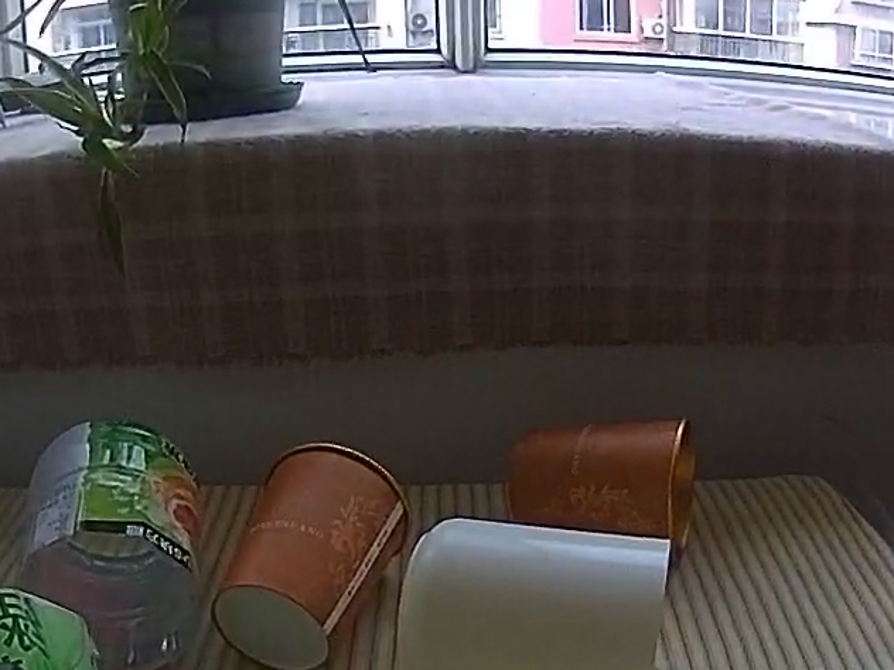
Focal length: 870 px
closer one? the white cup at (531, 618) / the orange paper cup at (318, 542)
The white cup, I think.
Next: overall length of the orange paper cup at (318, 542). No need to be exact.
Estimated 10 centimetres.
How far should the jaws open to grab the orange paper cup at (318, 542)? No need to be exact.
Around 6 centimetres across.
